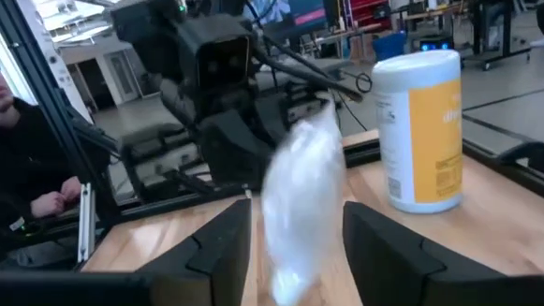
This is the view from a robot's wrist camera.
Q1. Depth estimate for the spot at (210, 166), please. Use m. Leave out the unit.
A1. 0.226

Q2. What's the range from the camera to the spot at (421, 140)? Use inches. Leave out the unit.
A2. 15.8

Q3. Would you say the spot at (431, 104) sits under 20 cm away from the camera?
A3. no

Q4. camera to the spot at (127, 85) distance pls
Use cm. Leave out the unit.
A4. 434.9

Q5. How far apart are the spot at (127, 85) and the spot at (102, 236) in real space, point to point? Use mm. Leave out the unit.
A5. 4258

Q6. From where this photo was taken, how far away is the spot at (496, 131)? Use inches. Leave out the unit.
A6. 99.5

